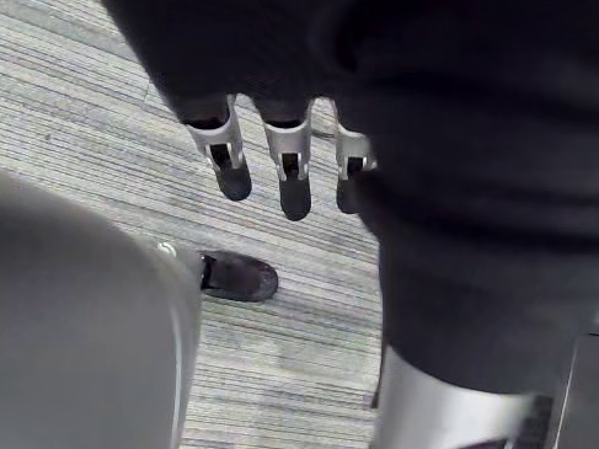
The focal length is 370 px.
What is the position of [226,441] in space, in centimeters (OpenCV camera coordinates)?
(-10.0, 30.1, 50.3)

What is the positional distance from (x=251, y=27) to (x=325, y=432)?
573mm

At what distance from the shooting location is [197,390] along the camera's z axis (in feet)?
1.65

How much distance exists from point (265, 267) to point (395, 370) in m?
0.45

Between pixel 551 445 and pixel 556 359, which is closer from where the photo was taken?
pixel 556 359

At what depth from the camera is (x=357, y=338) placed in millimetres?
550

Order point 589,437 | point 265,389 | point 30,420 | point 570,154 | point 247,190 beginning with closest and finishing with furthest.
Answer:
point 570,154 < point 30,420 < point 247,190 < point 589,437 < point 265,389

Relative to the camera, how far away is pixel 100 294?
0.14 meters

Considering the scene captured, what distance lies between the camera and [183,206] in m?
0.52

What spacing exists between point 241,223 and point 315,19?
47.9cm

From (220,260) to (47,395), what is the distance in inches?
15.50

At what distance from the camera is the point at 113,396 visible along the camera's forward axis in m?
0.14

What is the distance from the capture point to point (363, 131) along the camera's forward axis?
0.07 m

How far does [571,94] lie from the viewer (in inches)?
1.93

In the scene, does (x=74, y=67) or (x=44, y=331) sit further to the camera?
(x=74, y=67)

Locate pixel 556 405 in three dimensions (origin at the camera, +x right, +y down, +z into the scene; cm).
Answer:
(34.1, 23.9, 44.7)

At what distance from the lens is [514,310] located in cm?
5.9

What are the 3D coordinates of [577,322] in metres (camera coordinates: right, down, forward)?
(0.049, 0.017, 0.061)

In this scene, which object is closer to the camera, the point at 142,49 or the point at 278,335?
the point at 142,49

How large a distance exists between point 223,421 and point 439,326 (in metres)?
0.53

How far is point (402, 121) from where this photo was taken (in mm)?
61

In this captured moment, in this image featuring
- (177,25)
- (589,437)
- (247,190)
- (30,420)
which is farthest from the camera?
(589,437)
